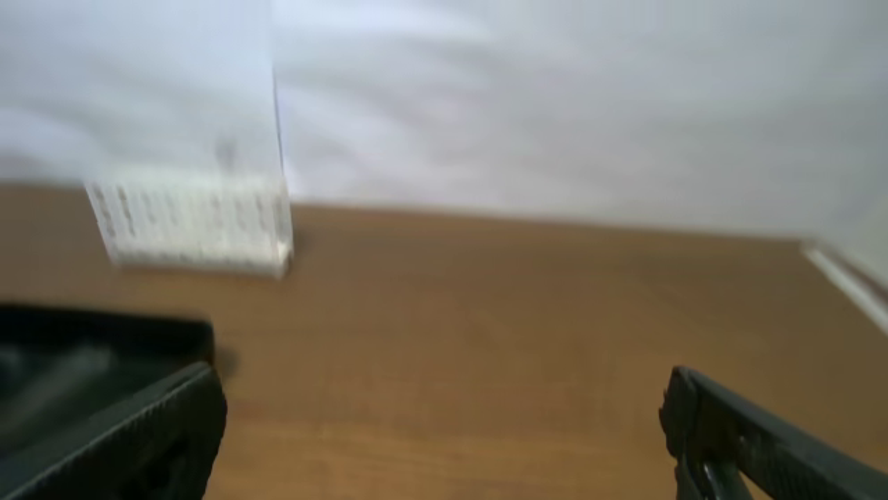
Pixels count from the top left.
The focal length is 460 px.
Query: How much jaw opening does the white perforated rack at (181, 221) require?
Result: 9.2 cm
